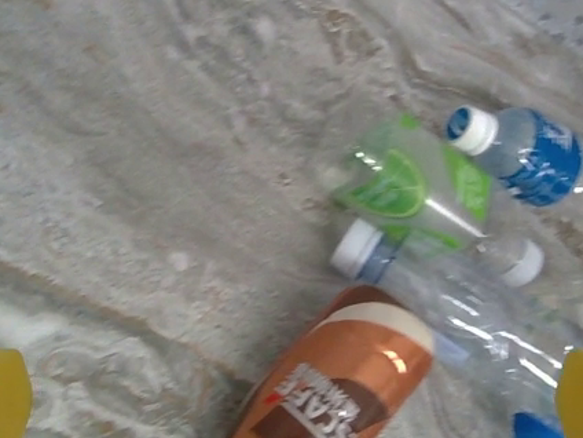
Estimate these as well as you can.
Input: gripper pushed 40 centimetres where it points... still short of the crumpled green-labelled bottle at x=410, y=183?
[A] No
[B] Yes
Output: [A]
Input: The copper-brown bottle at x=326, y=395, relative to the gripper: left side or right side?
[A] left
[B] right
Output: [B]
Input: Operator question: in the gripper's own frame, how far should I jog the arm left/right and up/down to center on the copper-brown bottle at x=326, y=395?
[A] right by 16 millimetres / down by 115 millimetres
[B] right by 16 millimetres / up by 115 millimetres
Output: [A]
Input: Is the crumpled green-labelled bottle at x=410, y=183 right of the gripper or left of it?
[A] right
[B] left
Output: [A]
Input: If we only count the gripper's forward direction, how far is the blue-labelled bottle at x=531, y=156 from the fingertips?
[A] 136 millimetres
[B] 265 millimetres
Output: [B]
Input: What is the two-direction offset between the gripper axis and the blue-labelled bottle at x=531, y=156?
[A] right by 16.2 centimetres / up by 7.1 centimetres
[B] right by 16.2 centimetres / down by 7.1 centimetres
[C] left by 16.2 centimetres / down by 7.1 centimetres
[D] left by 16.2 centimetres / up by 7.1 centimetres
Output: [B]
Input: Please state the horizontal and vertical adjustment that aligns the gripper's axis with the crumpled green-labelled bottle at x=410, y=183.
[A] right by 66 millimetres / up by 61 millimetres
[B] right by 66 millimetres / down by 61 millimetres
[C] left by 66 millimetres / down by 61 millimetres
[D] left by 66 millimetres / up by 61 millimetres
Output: [B]
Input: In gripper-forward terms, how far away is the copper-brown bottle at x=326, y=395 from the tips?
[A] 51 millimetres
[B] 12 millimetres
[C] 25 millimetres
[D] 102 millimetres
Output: [D]
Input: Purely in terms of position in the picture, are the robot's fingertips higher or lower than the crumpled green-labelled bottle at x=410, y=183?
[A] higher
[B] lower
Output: [B]
